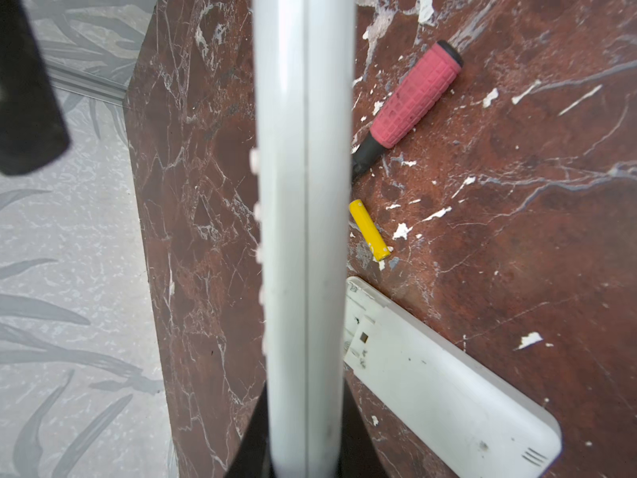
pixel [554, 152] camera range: 129 millimetres.
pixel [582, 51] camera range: 122 millimetres.
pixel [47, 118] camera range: 65 millimetres.
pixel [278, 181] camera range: 43 millimetres.
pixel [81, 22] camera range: 486 millimetres.
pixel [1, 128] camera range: 60 millimetres.
